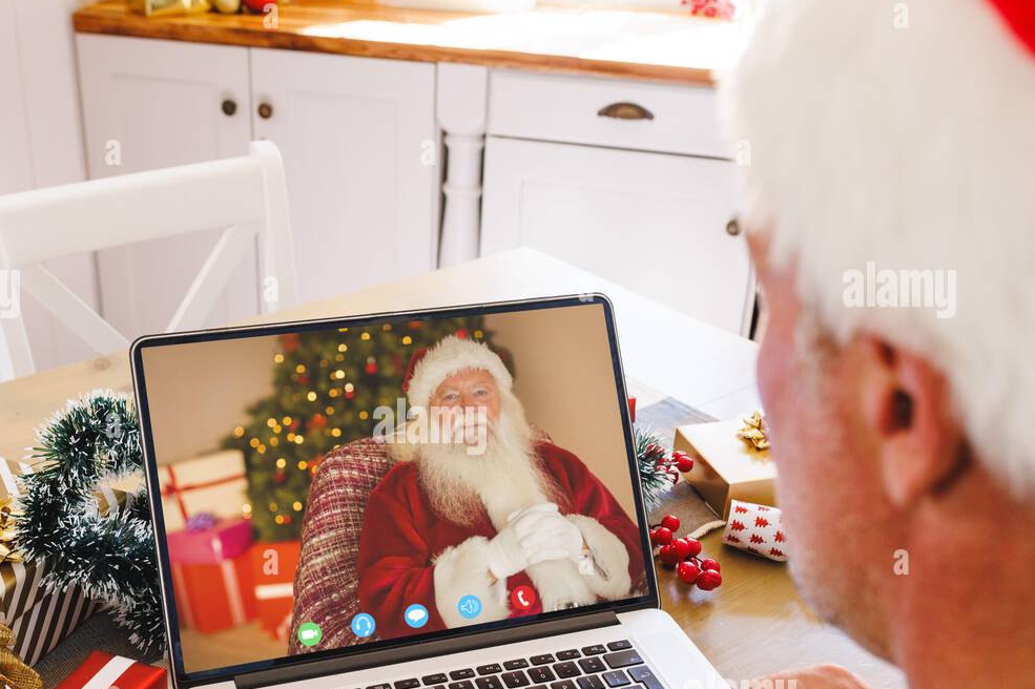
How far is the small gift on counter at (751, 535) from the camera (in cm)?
98.4
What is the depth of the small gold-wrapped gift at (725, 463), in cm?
106.1
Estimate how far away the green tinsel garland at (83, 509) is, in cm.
84.7
